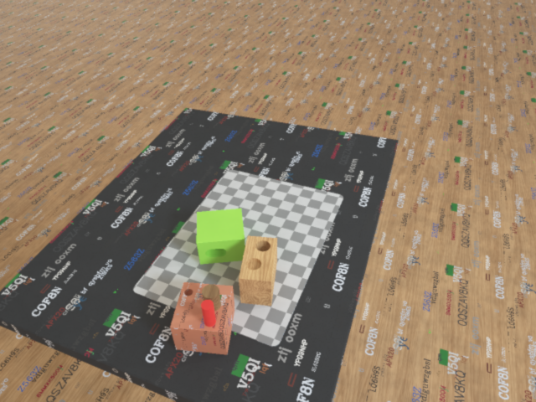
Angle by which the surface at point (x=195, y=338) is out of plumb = 0 degrees
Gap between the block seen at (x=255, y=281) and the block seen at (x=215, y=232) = 0.5 cm
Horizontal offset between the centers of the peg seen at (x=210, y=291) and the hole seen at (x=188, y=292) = 4.3 cm
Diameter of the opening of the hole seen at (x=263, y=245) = 2.4 cm
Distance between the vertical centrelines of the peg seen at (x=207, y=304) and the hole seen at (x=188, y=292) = 6.1 cm
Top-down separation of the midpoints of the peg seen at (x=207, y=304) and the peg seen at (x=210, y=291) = 2.8 cm
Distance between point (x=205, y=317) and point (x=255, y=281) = 10.2 cm
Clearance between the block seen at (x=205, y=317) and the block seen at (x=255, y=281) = 1.4 cm
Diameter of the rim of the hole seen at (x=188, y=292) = 1.3 cm
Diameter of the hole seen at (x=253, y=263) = 2.4 cm
